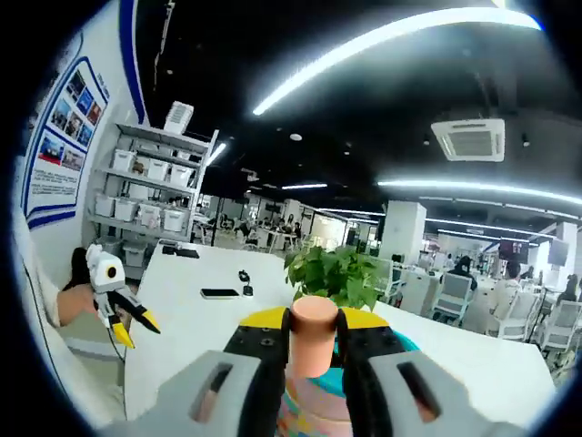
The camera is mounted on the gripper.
1. What depth would a depth sensor at the camera report for point x=359, y=328? Answer in a sentence.
Seen from the camera, point x=359, y=328 lies at a depth of 8 centimetres.
2. What depth would a depth sensor at the camera report for point x=261, y=232? Answer in a sentence.
Seen from the camera, point x=261, y=232 lies at a depth of 648 centimetres.
3. What depth would a depth sensor at the camera report for point x=434, y=213? Answer in a sentence.
Seen from the camera, point x=434, y=213 lies at a depth of 502 centimetres.
4. What depth would a depth sensor at the camera report for point x=423, y=105? Answer in a sentence.
Seen from the camera, point x=423, y=105 lies at a depth of 158 centimetres.
5. What depth would a depth sensor at the camera report for point x=199, y=317? Answer in a sentence.
Seen from the camera, point x=199, y=317 lies at a depth of 48 centimetres.
6. What depth would a depth sensor at the camera report for point x=155, y=217? Answer in a sentence.
Seen from the camera, point x=155, y=217 lies at a depth of 171 centimetres.
7. What's the depth of point x=172, y=175 in this frame? Answer in a sentence.
The distance between the camera and point x=172, y=175 comes out to 184 centimetres.
8. how far is point x=423, y=105 from point x=434, y=213 in real life
Answer in a sentence.
A string stretched from point x=434, y=213 to point x=423, y=105 would measure 447 centimetres.
